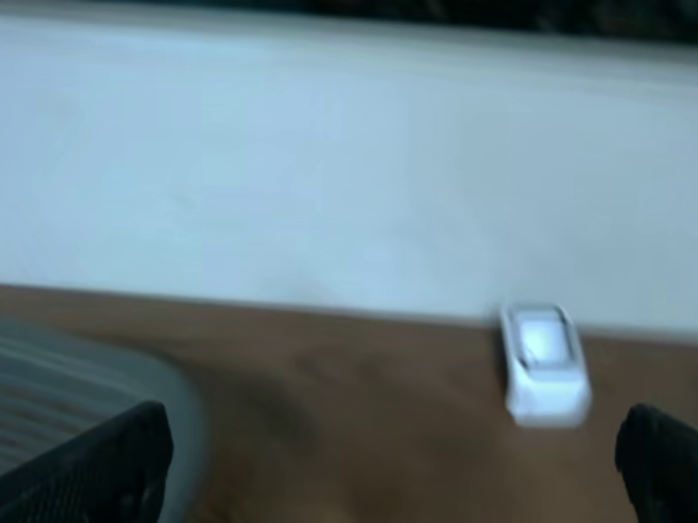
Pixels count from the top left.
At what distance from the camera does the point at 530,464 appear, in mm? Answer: 511
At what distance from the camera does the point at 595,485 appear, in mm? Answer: 489
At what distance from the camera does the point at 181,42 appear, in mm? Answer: 494
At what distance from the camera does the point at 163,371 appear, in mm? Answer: 613
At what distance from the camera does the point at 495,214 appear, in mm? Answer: 554
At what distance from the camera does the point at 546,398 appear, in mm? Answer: 517
